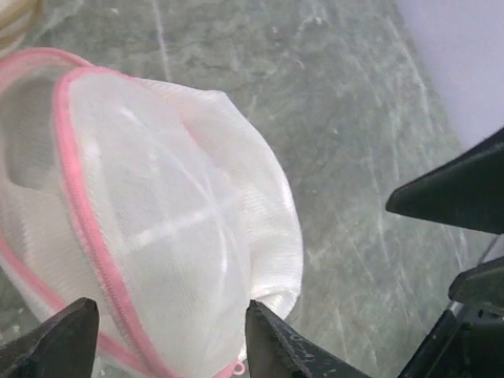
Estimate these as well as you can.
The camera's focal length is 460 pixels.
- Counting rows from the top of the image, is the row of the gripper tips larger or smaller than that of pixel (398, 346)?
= Smaller
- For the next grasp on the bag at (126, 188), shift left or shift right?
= left
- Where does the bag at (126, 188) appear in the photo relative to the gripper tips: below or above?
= Above
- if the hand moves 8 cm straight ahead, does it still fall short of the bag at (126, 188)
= No
